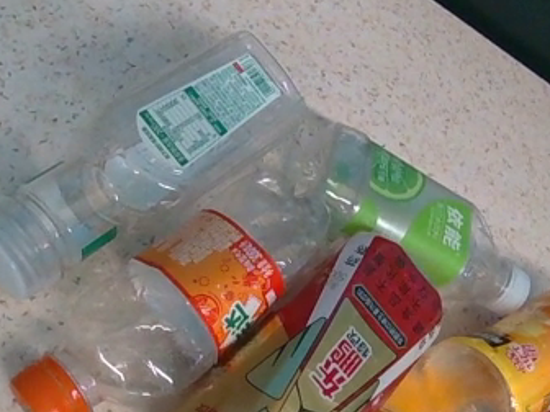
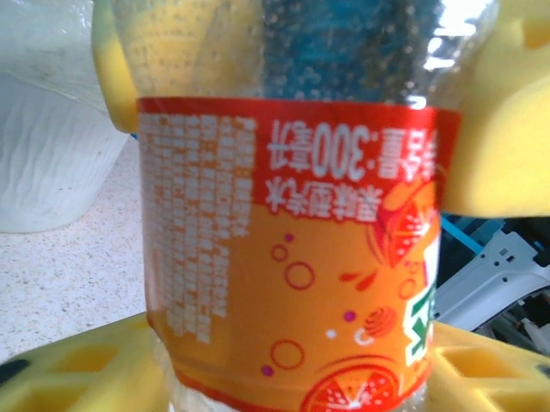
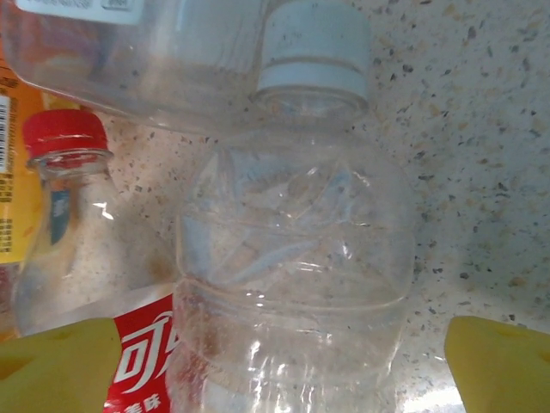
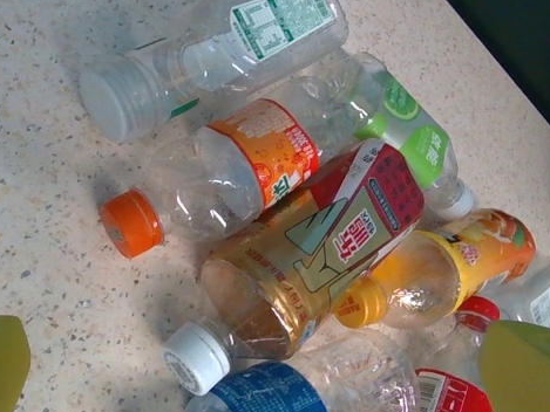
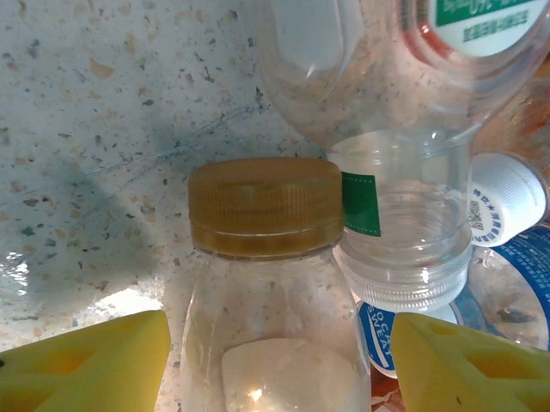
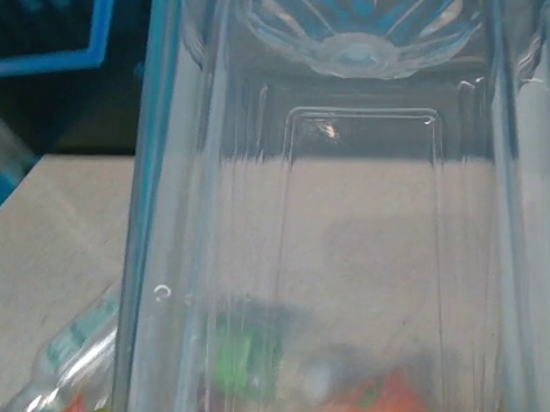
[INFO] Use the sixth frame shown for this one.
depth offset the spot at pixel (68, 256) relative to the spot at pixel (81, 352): 18.7 centimeters
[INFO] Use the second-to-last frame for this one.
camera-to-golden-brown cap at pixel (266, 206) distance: 7.1 centimeters
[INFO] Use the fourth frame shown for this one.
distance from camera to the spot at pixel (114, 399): 22.1 centimeters
